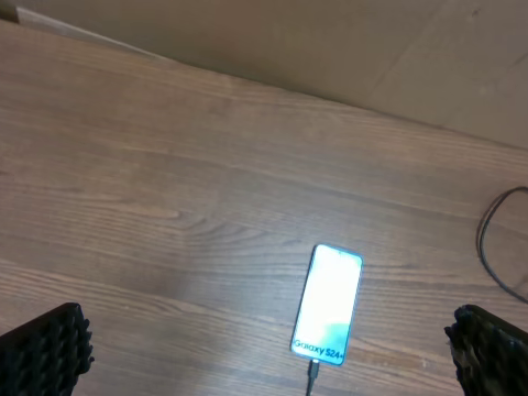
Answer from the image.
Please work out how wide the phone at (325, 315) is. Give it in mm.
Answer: 76 millimetres.
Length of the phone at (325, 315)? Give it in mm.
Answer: 158 millimetres.
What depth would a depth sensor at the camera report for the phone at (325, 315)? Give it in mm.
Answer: 504 millimetres.
